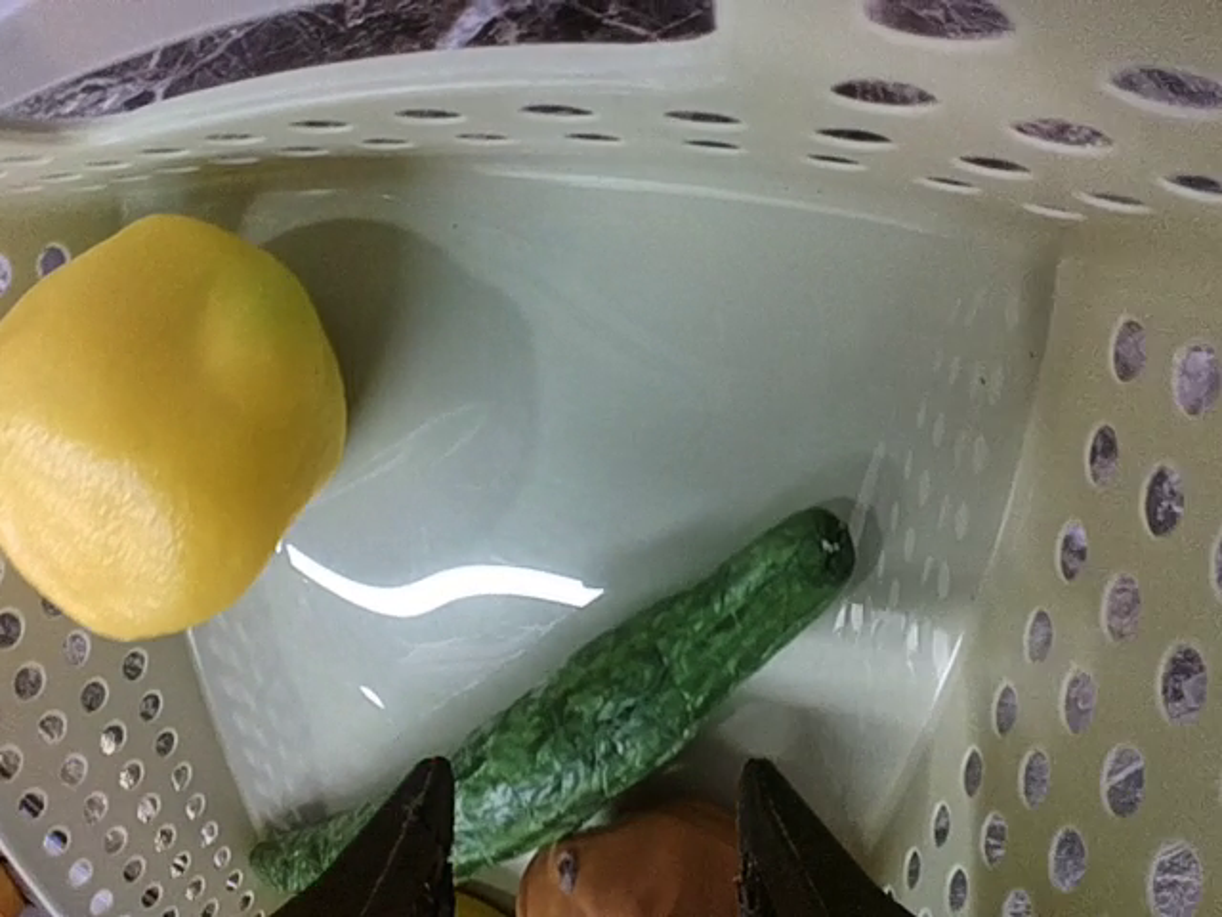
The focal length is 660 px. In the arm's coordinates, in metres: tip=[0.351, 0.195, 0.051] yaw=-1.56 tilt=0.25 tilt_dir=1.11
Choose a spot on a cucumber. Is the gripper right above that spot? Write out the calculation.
Cucumber: at (631, 698)
Where the gripper would land: (611, 743)
Offset right in the picture ≈ 0.003 m
Offset up in the picture ≈ 0.009 m
Picture right, in the arm's axes = (cos(yaw), sin(yaw)) = (cos(-1.56), sin(-1.56)) = (0.011, -1.000)
Picture up, in the arm's axes = (-sin(yaw), cos(yaw)) = (1.000, 0.011)
Move = offset right × picture right + offset up × picture up = 0.003 × (0.011, -1.000) + 0.009 × (1.000, 0.011) = (0.009, -0.003) m
New position = tip + move = (0.351, 0.195) + (0.009, -0.003) = (0.360, 0.192) m
Distance to move = √(0.009² + (-0.003)²) = 0.009 m
Lined up (within 0.02 m)? 0.009 < 0.02, so yes
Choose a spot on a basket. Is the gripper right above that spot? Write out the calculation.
Basket: at (871, 258)
Where the gripper would land: (611, 743)
Offset right in the picture ≈ 0.036 m
Offset up in the picture ≈ 0.079 m
Picture right, in the arm's axes = (cos(yaw), sin(yaw)) = (cos(-1.56), sin(-1.56)) = (0.011, -1.000)
Picture up, in the arm's axes = (-sin(yaw), cos(yaw)) = (1.000, 0.011)
Move = offset right × picture right + offset up × picture up = 0.036 × (0.011, -1.000) + 0.079 × (1.000, 0.011) = (0.079, -0.035) m
New position = tip + move = (0.351, 0.195) + (0.079, -0.035) = (0.430, 0.160) m
Distance to move = √(0.079² + (-0.035)²) = 0.086 m
Lined up (within 0.02 m)? 0.086 ≥ 0.02, so no
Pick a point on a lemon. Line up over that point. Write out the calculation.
Lemon: at (176, 415)
Where the gripper would land: (611, 743)
Offset right in the picture ≈ -0.051 m
Offset up in the picture ≈ 0.063 m
Picture right, in the arm's axes = (cos(yaw), sin(yaw)) = (cos(-1.56), sin(-1.56)) = (0.011, -1.000)
Picture up, in the arm's axes = (-sin(yaw), cos(yaw)) = (1.000, 0.011)
Move = offset right × picture right + offset up × picture up = -0.051 × (0.011, -1.000) + 0.063 × (1.000, 0.011) = (0.062, 0.052) m
New position = tip + move = (0.351, 0.195) + (0.062, 0.052) = (0.413, 0.247) m
Distance to move = √(0.062² + 0.052²) = 0.081 m
Lined up before moving (within 0.02 m)? 0.081 ≥ 0.02, so no
